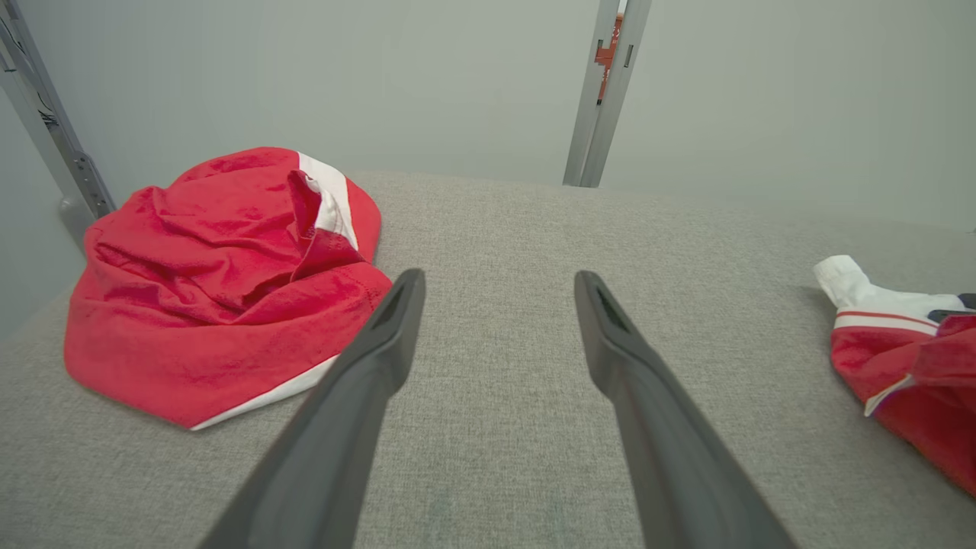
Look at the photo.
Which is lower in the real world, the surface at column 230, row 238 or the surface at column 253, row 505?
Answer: The surface at column 230, row 238
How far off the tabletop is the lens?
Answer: 0.180 metres
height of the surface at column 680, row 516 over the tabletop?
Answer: 0.123 metres
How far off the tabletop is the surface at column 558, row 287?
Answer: 0.000 metres
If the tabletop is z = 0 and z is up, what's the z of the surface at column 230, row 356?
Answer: 0.021 metres
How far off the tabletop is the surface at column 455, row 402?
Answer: 0.000 metres
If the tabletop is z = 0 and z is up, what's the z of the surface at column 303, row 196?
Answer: 0.061 metres
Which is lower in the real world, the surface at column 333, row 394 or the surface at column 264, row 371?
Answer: The surface at column 264, row 371
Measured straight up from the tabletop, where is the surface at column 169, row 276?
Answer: 0.018 metres
